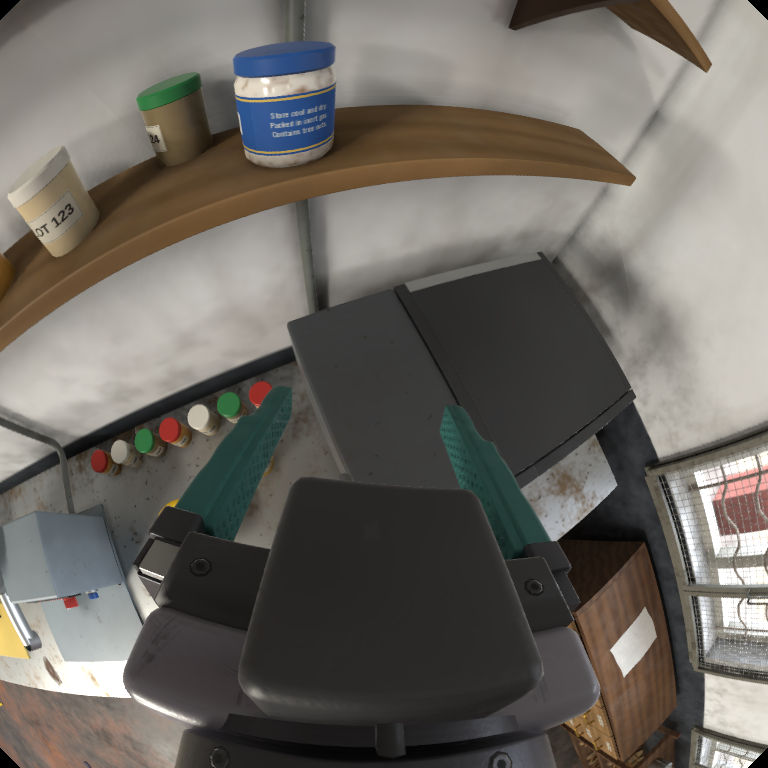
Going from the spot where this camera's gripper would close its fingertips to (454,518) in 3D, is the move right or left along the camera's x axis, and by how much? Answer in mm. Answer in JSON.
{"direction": "right", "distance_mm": 19}

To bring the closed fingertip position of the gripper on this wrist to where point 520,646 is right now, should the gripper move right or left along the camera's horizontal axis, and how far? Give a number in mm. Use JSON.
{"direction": "right", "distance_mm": 23}

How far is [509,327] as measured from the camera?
19.46 inches

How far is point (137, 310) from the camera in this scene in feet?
1.188

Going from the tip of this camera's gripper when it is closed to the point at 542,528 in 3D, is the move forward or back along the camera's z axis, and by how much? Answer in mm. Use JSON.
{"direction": "back", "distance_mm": 85}

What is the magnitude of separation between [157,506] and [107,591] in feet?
0.970

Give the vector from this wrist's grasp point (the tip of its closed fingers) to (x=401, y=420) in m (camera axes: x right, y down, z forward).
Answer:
(0.031, 0.034, 0.248)

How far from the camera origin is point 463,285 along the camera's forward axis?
51.4cm

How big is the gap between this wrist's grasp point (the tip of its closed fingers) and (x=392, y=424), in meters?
0.248

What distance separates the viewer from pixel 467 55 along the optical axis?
21.9 cm

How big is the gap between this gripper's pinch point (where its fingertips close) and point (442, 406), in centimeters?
27.6

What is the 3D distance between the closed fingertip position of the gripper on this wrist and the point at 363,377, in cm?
26.5

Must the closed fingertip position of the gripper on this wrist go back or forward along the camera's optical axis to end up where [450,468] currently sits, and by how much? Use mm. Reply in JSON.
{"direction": "forward", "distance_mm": 231}

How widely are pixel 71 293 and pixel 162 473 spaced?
596 millimetres

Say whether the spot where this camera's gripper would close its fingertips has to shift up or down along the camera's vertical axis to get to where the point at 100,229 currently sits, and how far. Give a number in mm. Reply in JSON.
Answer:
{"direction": "up", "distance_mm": 126}

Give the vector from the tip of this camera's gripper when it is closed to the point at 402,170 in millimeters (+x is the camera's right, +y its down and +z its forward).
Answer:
(22, -174, 34)

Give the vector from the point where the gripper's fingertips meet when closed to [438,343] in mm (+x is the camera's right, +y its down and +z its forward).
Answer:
(89, -74, 297)

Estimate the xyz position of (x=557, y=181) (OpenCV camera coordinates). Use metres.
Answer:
(0.358, -0.418, 0.496)

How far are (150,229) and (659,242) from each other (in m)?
0.899

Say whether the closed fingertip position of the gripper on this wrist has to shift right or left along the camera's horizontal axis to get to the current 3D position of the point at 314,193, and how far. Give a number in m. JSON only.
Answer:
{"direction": "left", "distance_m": 0.040}
